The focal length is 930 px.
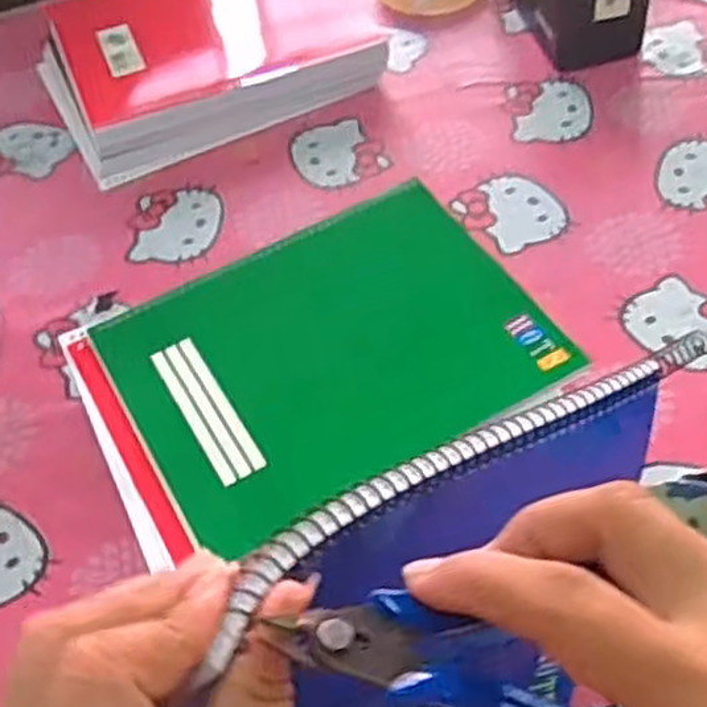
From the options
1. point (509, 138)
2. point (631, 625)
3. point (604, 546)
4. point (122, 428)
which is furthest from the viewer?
point (509, 138)

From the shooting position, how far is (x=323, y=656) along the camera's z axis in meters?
0.220

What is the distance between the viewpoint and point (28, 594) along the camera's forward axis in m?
0.548

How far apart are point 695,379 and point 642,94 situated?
0.307 metres

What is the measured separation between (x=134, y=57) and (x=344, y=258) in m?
0.322

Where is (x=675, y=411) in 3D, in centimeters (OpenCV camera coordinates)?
(20.1, 3.6, 57.3)

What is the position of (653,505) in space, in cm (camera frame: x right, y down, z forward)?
(7.3, 3.7, 22.4)

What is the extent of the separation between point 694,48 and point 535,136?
0.176m

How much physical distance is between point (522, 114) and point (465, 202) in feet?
0.383

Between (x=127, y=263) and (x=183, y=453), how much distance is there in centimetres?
22.1

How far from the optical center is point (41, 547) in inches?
22.35

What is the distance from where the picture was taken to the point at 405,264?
0.620m

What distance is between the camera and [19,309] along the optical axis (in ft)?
2.262

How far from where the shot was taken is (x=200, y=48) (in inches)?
32.17

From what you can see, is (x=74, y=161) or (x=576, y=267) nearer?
(x=576, y=267)

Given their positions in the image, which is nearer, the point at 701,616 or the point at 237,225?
the point at 701,616

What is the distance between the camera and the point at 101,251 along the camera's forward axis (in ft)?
2.372

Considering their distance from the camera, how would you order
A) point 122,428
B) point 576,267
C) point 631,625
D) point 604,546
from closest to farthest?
point 631,625, point 604,546, point 122,428, point 576,267

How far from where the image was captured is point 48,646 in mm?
206

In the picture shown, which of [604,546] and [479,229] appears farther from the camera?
[479,229]

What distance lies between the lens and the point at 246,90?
2.621ft

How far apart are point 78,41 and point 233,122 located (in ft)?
0.528

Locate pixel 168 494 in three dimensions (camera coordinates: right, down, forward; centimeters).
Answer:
(-10.4, 8.0, 52.9)
